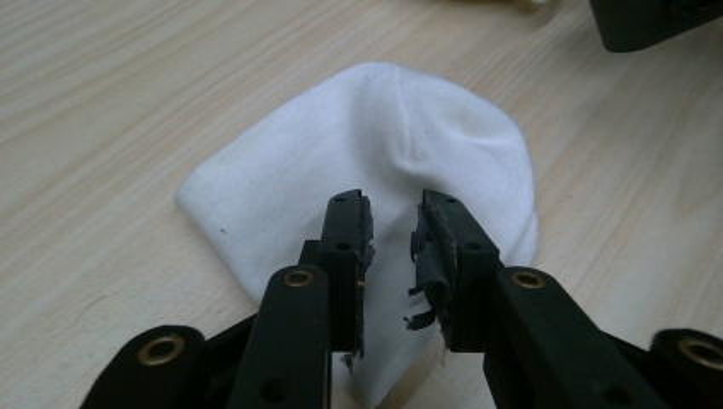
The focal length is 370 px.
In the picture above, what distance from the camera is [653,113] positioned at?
14.8 cm

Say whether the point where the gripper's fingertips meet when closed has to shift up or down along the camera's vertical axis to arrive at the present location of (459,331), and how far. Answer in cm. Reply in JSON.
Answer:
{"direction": "down", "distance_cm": 1.7}

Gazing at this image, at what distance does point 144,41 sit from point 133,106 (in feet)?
0.11

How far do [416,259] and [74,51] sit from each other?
163 millimetres

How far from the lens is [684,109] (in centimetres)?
14.9

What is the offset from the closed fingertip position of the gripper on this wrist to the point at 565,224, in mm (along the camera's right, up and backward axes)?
(59, 1, -10)

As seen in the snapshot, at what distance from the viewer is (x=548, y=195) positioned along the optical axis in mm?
128

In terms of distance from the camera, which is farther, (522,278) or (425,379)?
(425,379)

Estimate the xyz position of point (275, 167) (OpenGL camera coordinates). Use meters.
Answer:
(-0.023, 0.010, -0.098)

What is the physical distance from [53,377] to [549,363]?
4.68 inches

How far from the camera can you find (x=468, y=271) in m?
0.07

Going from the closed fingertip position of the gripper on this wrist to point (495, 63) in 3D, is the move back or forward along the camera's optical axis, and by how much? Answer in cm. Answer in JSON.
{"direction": "forward", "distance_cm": 4.3}

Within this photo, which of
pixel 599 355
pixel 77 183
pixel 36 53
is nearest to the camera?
pixel 599 355

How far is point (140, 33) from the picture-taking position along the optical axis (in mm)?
155

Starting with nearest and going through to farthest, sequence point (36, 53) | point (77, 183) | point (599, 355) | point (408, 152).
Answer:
point (599, 355)
point (408, 152)
point (77, 183)
point (36, 53)

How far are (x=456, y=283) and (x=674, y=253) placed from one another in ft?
0.33

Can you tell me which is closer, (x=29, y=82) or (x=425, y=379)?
(x=425, y=379)

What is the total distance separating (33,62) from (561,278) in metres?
0.21

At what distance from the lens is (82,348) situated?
0.329 ft

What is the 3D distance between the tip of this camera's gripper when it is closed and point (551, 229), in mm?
54

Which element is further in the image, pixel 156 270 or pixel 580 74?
pixel 580 74

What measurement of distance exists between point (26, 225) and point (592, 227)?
0.18 metres

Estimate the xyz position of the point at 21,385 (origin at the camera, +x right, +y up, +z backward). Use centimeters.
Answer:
(-8.8, -4.7, -9.6)

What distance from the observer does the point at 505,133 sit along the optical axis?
0.10 m

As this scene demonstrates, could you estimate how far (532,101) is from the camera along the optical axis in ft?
0.48

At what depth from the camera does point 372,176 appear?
0.10 metres

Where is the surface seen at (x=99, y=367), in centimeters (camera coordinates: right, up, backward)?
(-7.0, -4.4, -9.8)
